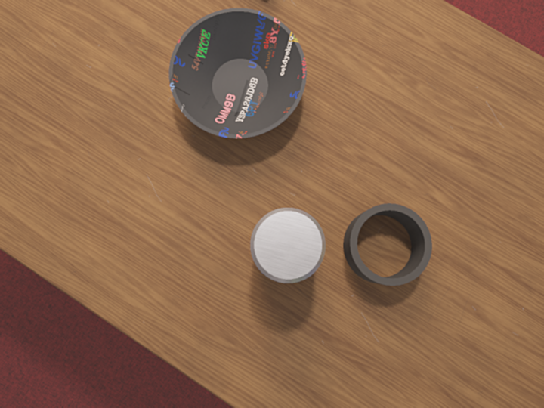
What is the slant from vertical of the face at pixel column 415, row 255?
roughly 0°
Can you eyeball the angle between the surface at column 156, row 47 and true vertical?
roughly 90°
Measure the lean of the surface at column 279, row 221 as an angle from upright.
roughly 90°
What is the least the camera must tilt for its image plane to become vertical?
roughly 82°
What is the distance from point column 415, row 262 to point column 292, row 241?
roughly 16.7 centimeters
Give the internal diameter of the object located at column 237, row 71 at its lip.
roughly 15.5 centimeters
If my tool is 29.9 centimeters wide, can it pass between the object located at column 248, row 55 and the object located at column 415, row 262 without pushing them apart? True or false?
false
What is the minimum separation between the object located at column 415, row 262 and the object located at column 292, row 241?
roughly 3.5 centimeters
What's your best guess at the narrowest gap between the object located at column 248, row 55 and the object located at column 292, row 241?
roughly 9.6 centimeters
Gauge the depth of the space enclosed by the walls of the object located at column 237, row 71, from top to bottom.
roughly 3.9 centimeters
